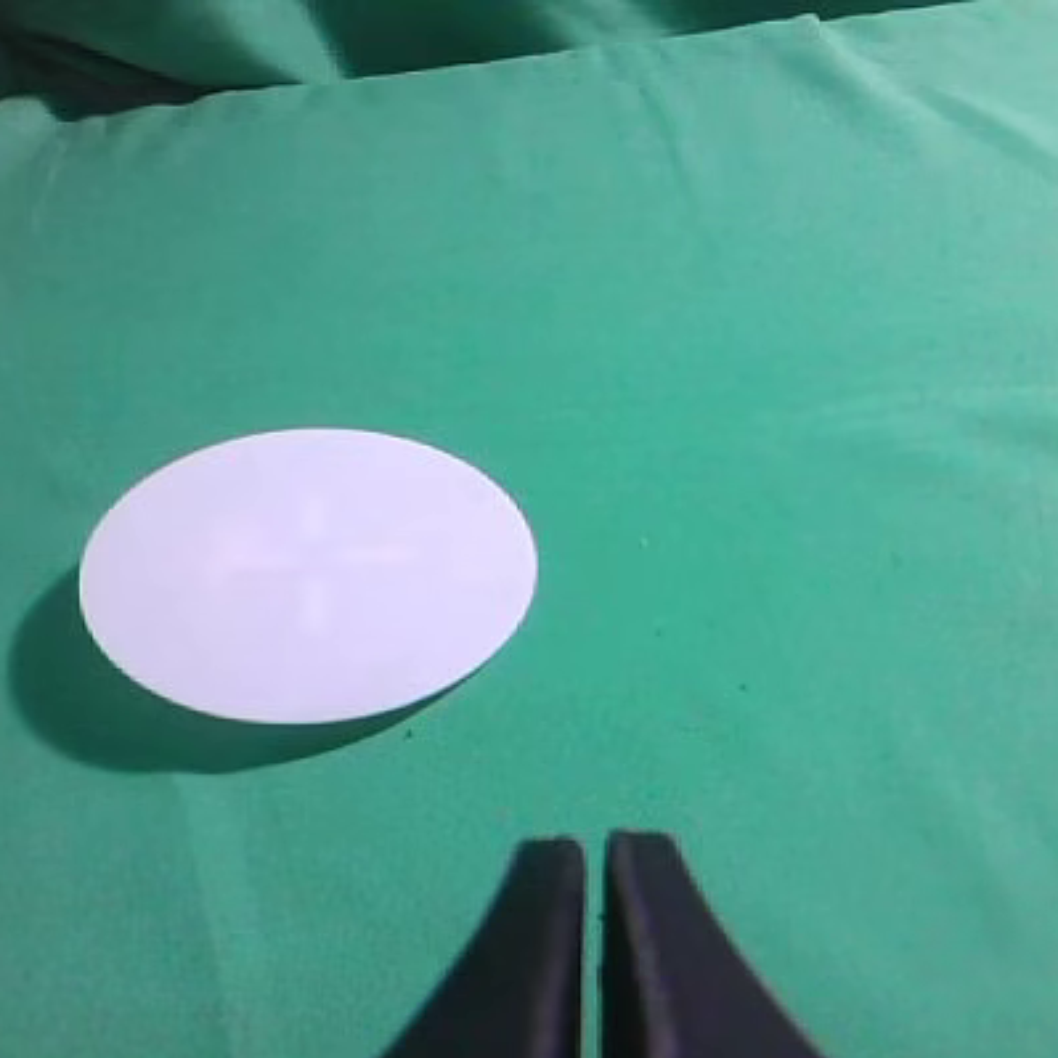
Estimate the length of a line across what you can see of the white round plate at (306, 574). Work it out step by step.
Real size ≈ 11.8 cm
Opposite edges: (80, 576), (536, 576)
Size in pixels = 536 - 80 = 456 px
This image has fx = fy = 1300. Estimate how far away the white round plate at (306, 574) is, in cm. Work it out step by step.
Depth = focal length · real size / size in pixels = 1300 · 11.8 / 456 = 33.6 cm
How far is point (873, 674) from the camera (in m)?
0.311
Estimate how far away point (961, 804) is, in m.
0.280
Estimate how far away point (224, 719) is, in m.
0.315
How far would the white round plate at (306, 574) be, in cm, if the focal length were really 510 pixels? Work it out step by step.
Depth = focal length · real size / size in pixels = 510 · 11.8 / 456 = 13.2 cm
